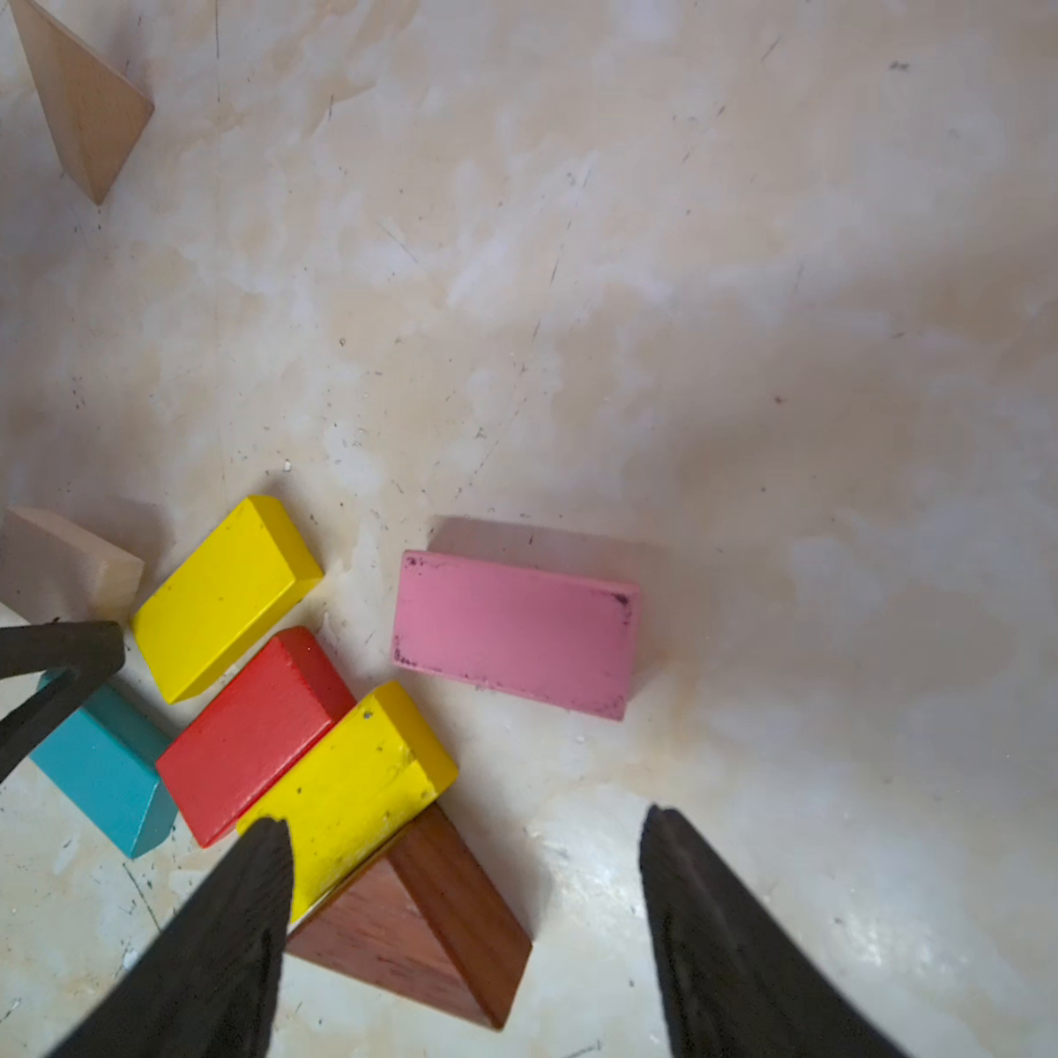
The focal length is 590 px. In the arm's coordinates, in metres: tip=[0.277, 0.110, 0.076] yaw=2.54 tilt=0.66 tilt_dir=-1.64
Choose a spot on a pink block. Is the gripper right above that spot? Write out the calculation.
Pink block: pixel (533, 633)
Spot straight below the gripper: (560, 736)
Gap right in the picture ≈ -0.003 m
Gap up in the picture ≈ 0.027 m
Picture right, in the arm's axes = (cos(yaw), sin(yaw)) = (cos(2.54), sin(2.54)) = (-0.824, 0.566)
Picture up, in the arm's axes = (-sin(yaw), cos(yaw)) = (-0.566, -0.824)
Move = gap right · picture right + gap up · picture up = -0.003 · (-0.824, 0.566) + 0.027 · (-0.566, -0.824) = (-0.013, -0.024) m
Goal = tip + move = (0.277, 0.110) + (-0.013, -0.024) = (0.264, 0.086) m
Length of the move = √((-0.013)² + (-0.024)²) = 0.027 m
Lined up (within 0.02 m)? 0.027 ≥ 0.02, so no
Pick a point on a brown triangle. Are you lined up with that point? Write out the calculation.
Brown triangle: pixel (416, 927)
Spot straight below the gripper: (560, 736)
Gap right in the picture ≈ -0.028 m
Gap up in the picture ≈ -0.036 m
Picture right, in the arm's axes = (cos(yaw), sin(yaw)) = (cos(2.54), sin(2.54)) = (-0.824, 0.566)
Picture up, in the arm's axes = (-sin(yaw), cos(yaw)) = (-0.566, -0.824)
Move = gap right · picture right + gap up · picture up = -0.028 · (-0.824, 0.566) + (-0.036) · (-0.566, -0.824) = (0.043, 0.014) m
Goal = tip + move = (0.277, 0.110) + (0.043, 0.014) = (0.320, 0.124) m
Length of the move = √(0.043² + 0.014²) = 0.045 m
Lined up (within 0.02 m)? 0.045 ≥ 0.02, so no
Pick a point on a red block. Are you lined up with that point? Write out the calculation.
Red block: pixel (286, 696)
Spot straight below the gripper: (560, 736)
Gap right in the picture ≈ -0.076 m
Gap up in the picture ≈ 0.008 m
Picture right, in the arm's axes = (cos(yaw), sin(yaw)) = (cos(2.54), sin(2.54)) = (-0.824, 0.566)
Picture up, in the arm's axes = (-sin(yaw), cos(yaw)) = (-0.566, -0.824)
Move = gap right · picture right + gap up · picture up = -0.076 · (-0.824, 0.566) + 0.008 · (-0.566, -0.824) = (0.058, -0.050) m
Goal = tip + move = (0.277, 0.110) + (0.058, -0.050) = (0.335, 0.060) m
Length of the move = √(0.058² + (-0.050)²) = 0.077 m
Lined up (within 0.02 m)? 0.077 ≥ 0.02, so no
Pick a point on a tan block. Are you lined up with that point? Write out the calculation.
Tan block: pixel (63, 575)
Spot straight below the gripper: (560, 736)
Gap right in the picture ≈ -0.162 m
Gap up in the picture ≈ 0.038 m
Picture right, in the arm's axes = (cos(yaw), sin(yaw)) = (cos(2.54), sin(2.54)) = (-0.824, 0.566)
Picture up, in the arm's axes = (-sin(yaw), cos(yaw)) = (-0.566, -0.824)
Move = gap right · picture right + gap up · picture up = -0.162 · (-0.824, 0.566) + 0.038 · (-0.566, -0.824) = (0.112, -0.123) m
Goal = tip + move = (0.277, 0.110) + (0.112, -0.123) = (0.389, -0.013) m
Length of the move = √(0.112² + (-0.123)²) = 0.166 m
Lined up (within 0.02 m)? 0.166 ≥ 0.02, so no
